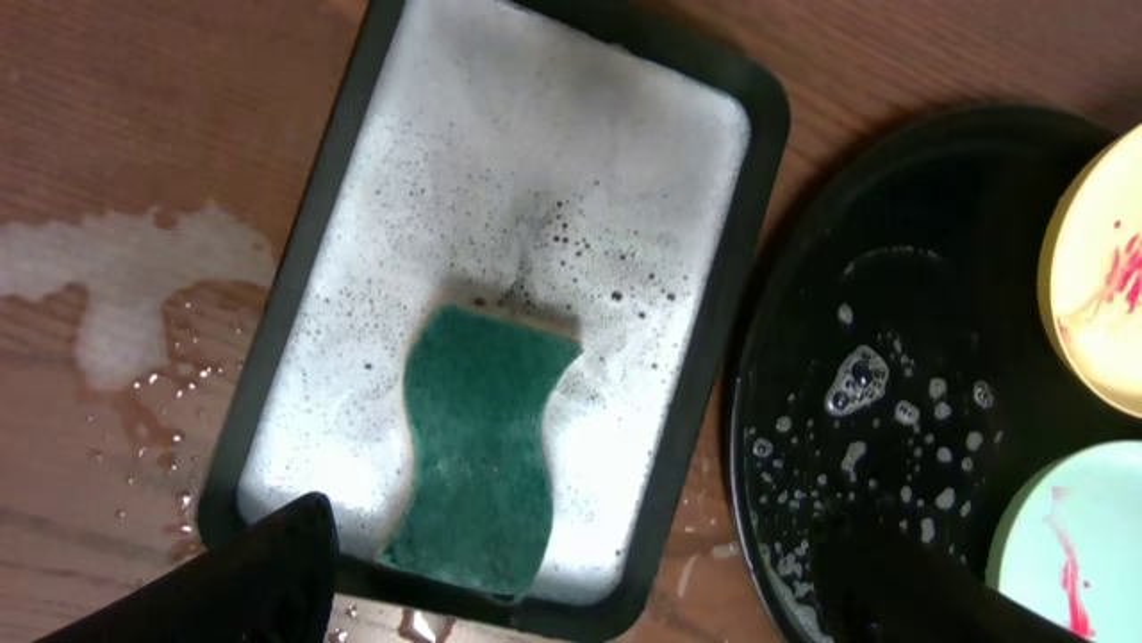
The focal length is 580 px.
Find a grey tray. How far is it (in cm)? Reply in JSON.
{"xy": [759, 170], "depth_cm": 29.6}
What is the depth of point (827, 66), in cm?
31.4
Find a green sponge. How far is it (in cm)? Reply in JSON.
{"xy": [482, 445], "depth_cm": 24.9}
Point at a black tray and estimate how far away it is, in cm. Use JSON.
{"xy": [805, 340], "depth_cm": 30.8}
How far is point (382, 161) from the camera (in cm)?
25.9
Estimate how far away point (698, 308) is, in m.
0.292
